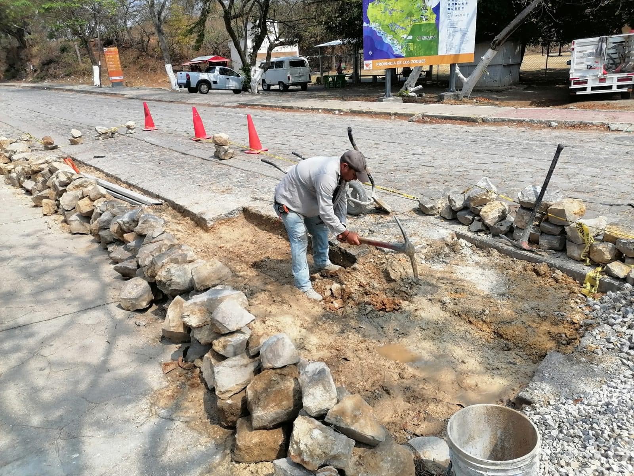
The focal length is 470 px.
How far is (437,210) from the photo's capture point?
5.45 m

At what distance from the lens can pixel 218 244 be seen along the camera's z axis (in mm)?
5535

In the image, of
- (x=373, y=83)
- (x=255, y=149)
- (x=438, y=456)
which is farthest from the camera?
(x=373, y=83)

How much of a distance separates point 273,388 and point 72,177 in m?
6.44

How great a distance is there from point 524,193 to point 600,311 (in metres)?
1.36

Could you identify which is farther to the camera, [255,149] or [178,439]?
[255,149]

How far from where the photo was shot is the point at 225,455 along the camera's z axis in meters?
2.80

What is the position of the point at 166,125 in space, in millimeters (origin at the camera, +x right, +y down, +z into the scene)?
(-4444, -3300, 13711)

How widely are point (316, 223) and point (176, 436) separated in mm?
2173

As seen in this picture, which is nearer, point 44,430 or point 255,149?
point 44,430

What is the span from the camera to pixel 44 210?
7625 millimetres

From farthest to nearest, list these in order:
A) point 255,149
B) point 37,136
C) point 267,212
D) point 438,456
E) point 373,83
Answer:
point 373,83 > point 37,136 > point 255,149 > point 267,212 > point 438,456

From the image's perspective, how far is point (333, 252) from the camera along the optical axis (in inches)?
196

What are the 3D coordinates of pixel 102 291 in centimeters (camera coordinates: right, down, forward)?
(-233, 59, 507)

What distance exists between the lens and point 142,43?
1731 inches

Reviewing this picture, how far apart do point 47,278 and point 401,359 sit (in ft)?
14.1

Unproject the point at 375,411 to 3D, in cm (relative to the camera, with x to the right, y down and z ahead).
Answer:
(37, 112, 300)

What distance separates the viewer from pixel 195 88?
25.5 metres

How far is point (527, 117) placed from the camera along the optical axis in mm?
11711

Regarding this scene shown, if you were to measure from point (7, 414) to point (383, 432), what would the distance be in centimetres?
270

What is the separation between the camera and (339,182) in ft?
12.8

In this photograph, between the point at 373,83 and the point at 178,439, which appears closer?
the point at 178,439

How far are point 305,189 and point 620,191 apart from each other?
432 cm
